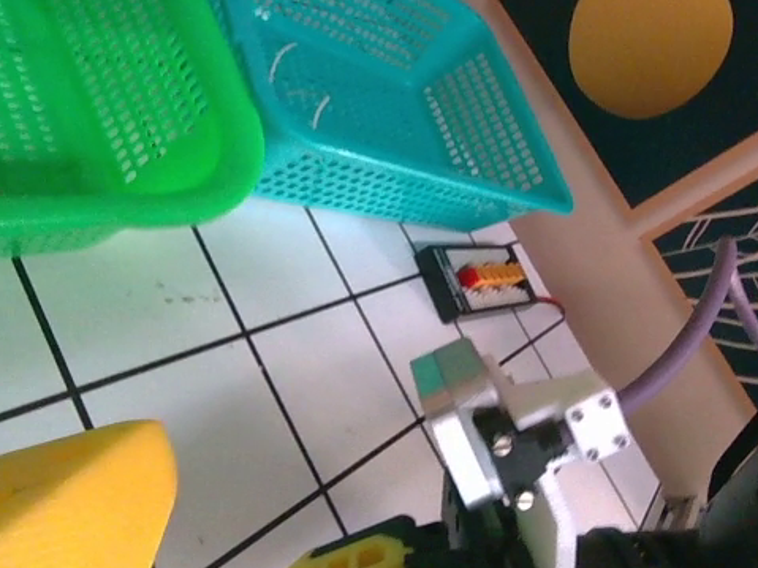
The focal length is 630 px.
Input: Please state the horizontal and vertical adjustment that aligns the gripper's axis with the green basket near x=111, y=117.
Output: left by 20.2 centimetres, then down by 2.8 centimetres
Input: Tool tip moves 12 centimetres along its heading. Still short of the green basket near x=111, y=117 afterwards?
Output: yes
